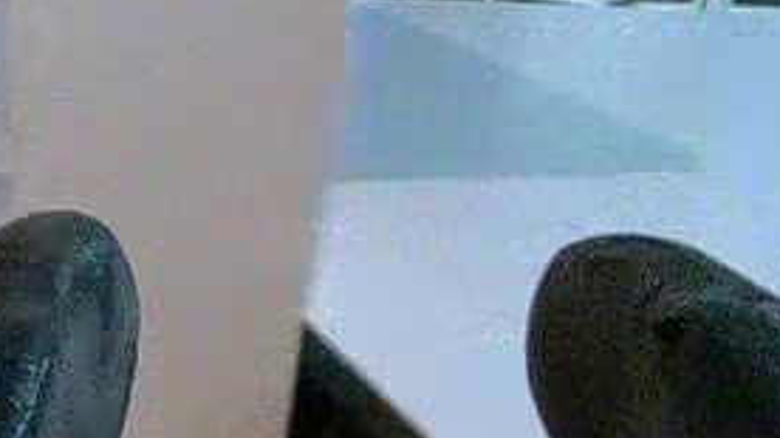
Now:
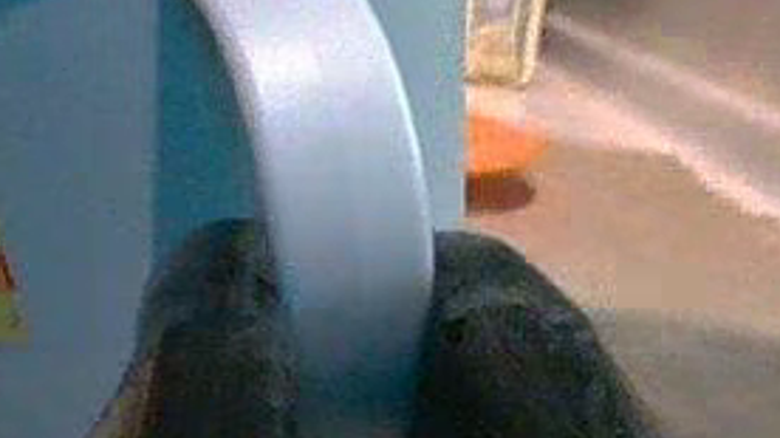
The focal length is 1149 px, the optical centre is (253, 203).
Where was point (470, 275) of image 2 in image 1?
on the gripper
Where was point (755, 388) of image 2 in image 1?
out of view
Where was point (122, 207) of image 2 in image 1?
out of view
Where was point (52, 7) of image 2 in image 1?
out of view
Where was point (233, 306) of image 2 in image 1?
on the gripper
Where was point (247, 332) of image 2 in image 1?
on the gripper
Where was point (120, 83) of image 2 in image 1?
out of view
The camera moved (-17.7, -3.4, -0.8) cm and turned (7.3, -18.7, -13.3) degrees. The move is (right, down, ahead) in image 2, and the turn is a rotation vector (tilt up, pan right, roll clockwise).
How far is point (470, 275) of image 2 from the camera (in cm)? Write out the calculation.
Match in image 1: it moves with the camera, so can't triangulate
Depth by eye: about 8.8 cm
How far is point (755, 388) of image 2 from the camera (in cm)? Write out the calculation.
Match in image 1: out of view, so can't triangulate
Depth by eye: about 27.6 cm
